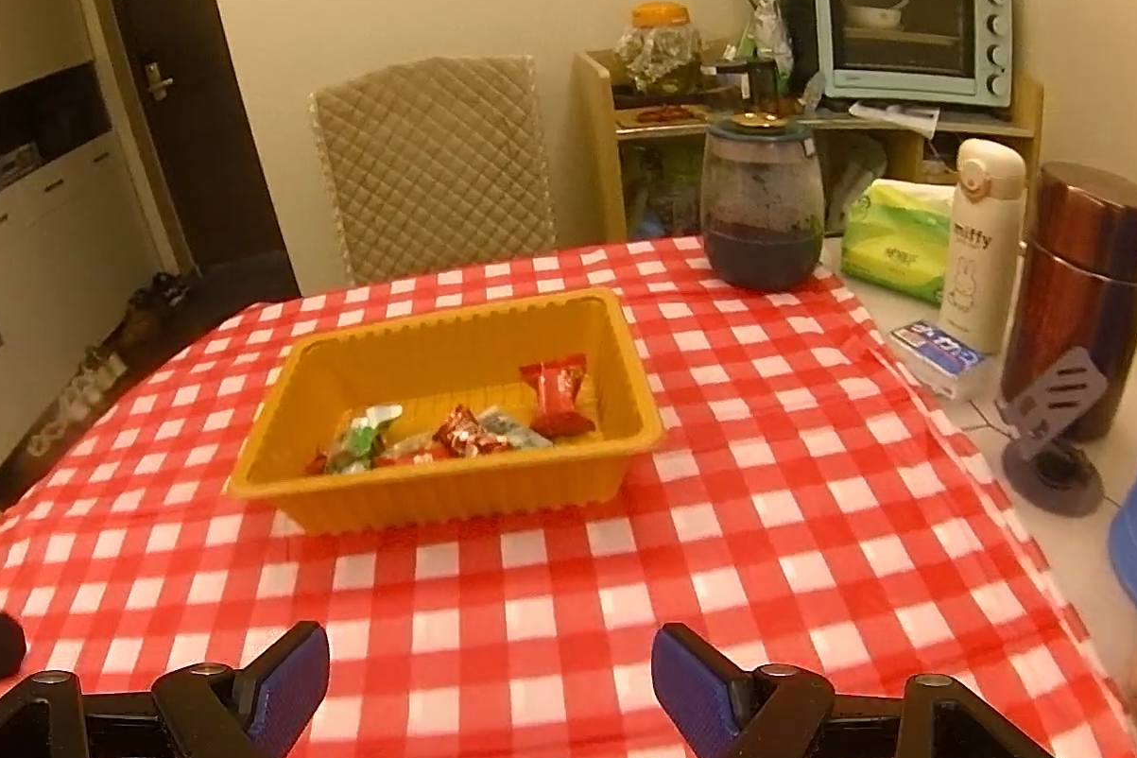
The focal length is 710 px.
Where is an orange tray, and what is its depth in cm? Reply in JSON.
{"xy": [426, 364], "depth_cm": 58.4}
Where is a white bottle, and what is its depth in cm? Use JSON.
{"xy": [993, 176], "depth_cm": 42.3}
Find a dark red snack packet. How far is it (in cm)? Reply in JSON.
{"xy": [558, 381], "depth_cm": 51.6}
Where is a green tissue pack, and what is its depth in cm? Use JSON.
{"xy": [899, 223], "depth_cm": 59.7}
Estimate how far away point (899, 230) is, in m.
0.597
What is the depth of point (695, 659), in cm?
10.8
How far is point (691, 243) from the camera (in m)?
0.763
